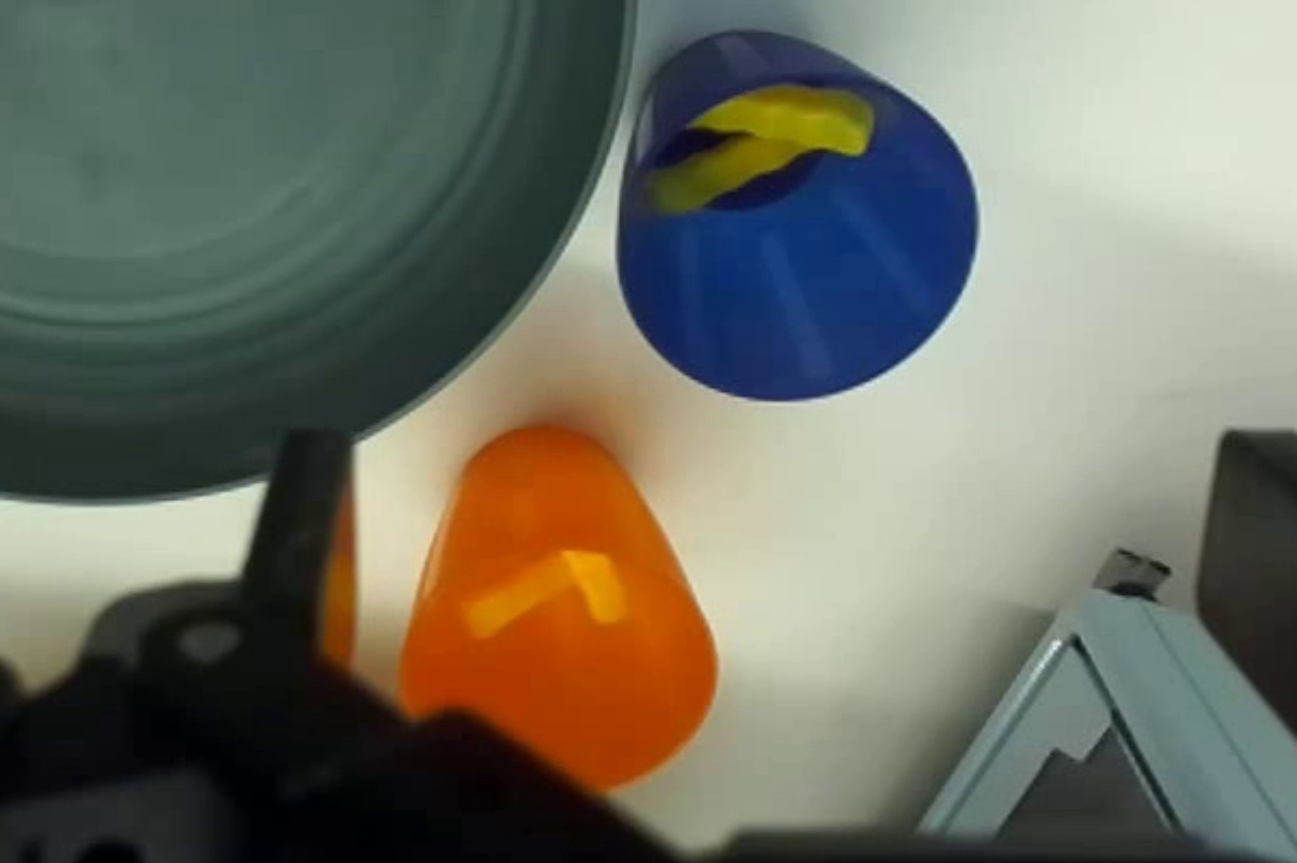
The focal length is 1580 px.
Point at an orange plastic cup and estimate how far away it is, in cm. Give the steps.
Pixel: (562, 633)
Edge pixels: (432, 548), (717, 664)
Size in pixels = √((717 − 432)² + (664 − 548)²) = 308 px
Actual size ≈ 7.6 cm
Distance from the camera = focal length × actual size / size in pixels = 1580 × 7.6 / 308 = 39.0 cm
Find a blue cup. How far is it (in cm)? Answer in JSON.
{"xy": [801, 206], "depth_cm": 40.6}
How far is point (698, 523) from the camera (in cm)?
45.9
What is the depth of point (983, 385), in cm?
44.1
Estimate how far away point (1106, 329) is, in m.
0.43
